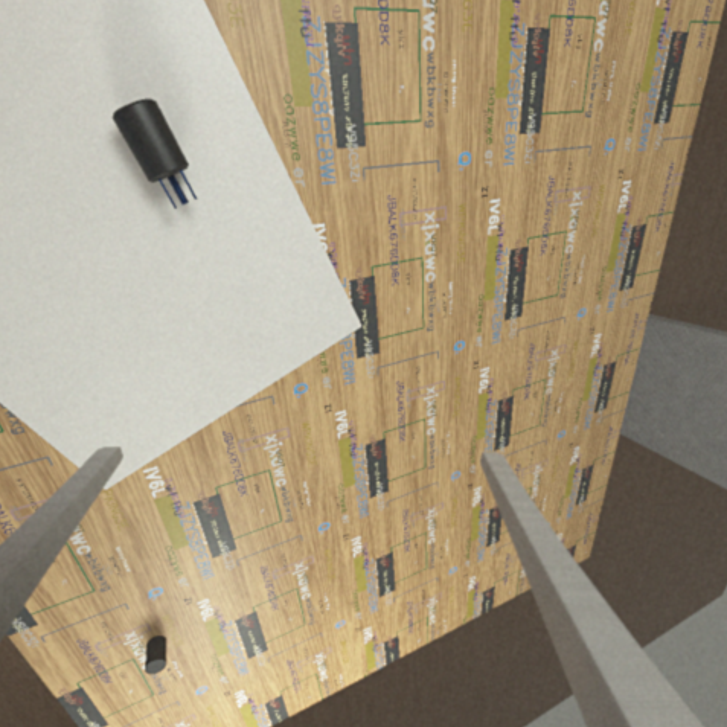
- Give me the depth of the plug at (153, 145). Roughly is fine.
- The z-distance from the camera to the plug at (153, 145) is 20cm.
- What's the depth of the cap at (156, 654) in this frame? Roughly is fine.
- The cap at (156, 654) is at a depth of 33cm.
- Seen from the camera, which is farther off, pixel (19, 267) or pixel (529, 479)?
- Comparing pixel (529, 479) and pixel (19, 267), the more distant object is pixel (529, 479).
- which of pixel (398, 145) and pixel (22, 320) does the camera see from farther away
- Between pixel (398, 145) and pixel (22, 320), the one lying at greater depth is pixel (398, 145).
- For this image, determine the depth of pixel (448, 549). Roughly is fine.
- Pixel (448, 549) appears at a camera distance of 48cm.
- Which is nearer in depth, pixel (208, 22) or pixel (119, 576)?
- Looking at pixel (208, 22) and pixel (119, 576), the camera sits closer to pixel (208, 22).
- I'd like to know the distance between pixel (208, 22) and the cap at (156, 654). Roughly is fine.
- The Euclidean distance from pixel (208, 22) to the cap at (156, 654) measures 47cm.
